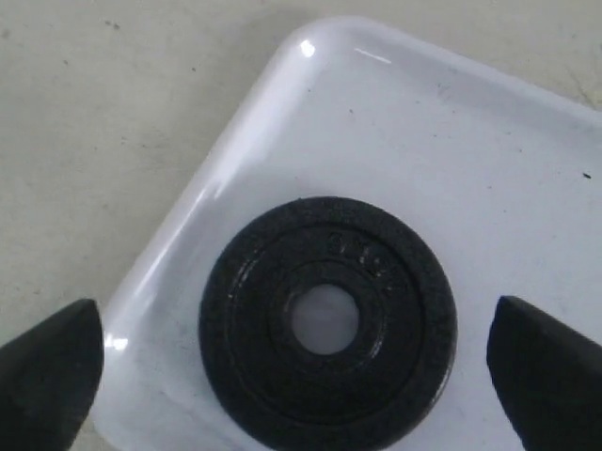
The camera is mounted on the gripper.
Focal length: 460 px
(1) Where in the image do you see the white tray, and how far from the camera (in inches)? Format: JSON
Solution: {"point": [395, 123], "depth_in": 7.3}
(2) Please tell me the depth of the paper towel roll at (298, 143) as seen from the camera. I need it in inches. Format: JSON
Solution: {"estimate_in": null}
(3) Estimate the camera's range to the spot at pixel (244, 220). I need it in inches. Format: JSON
Solution: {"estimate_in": 7.1}
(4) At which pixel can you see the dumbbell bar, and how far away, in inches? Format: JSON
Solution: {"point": null, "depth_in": null}
(5) Nearer to camera: the spot at pixel (439, 80), or the black plate at (255, 320)? Format: JSON
Solution: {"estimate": "black plate at (255, 320)"}
(6) From this vantage point, how far off is the spot at pixel (257, 280)? I need it in inches. Format: JSON
Solution: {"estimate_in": 6.2}
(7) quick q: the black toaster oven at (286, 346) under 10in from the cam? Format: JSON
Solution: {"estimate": null}
